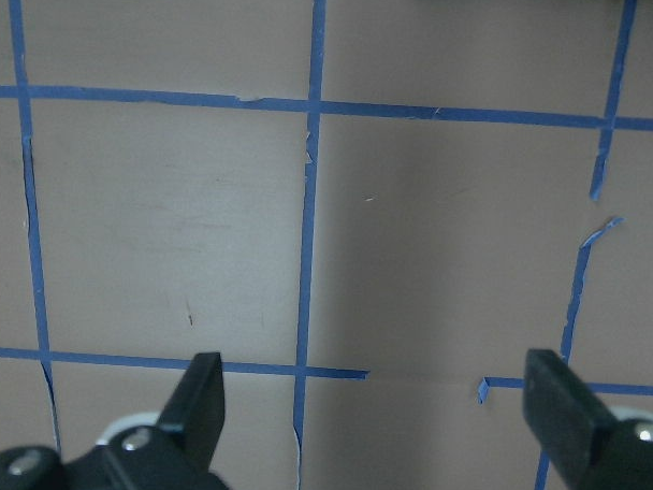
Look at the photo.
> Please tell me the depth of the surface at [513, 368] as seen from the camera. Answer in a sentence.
The surface at [513, 368] has a depth from the camera of 45.9 centimeters.
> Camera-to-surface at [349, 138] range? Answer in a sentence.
The surface at [349, 138] is at a depth of 41.4 centimeters.
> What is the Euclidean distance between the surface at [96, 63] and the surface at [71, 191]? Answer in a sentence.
Measured in 3D, the distance from the surface at [96, 63] to the surface at [71, 191] is 10.9 centimeters.
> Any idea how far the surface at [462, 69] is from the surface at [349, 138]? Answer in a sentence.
The surface at [462, 69] and the surface at [349, 138] are 10.4 centimeters apart.
